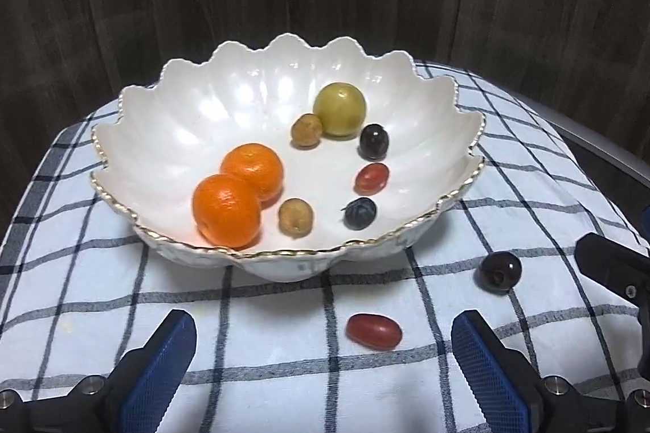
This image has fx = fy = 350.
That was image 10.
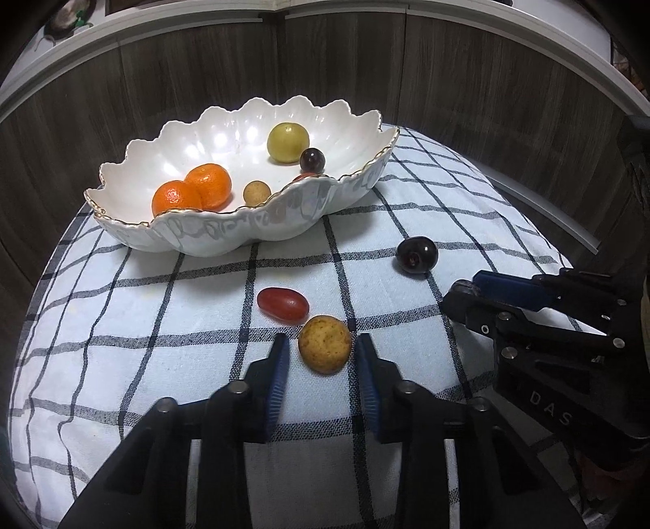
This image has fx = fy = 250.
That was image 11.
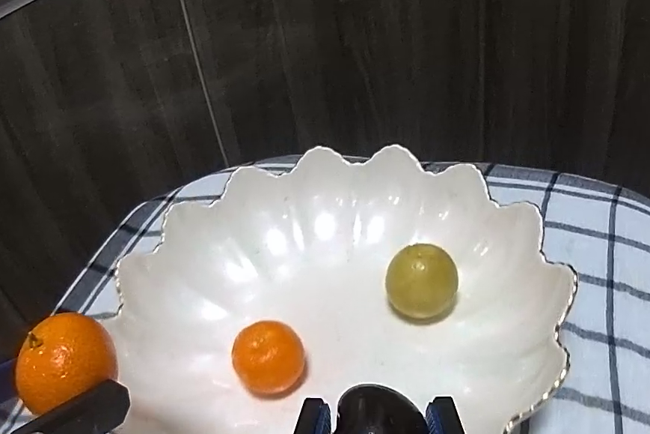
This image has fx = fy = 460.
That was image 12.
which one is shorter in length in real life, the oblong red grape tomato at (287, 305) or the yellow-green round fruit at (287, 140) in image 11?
the oblong red grape tomato

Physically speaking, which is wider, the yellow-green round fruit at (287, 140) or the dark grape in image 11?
the yellow-green round fruit

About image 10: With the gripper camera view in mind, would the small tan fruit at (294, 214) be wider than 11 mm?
yes

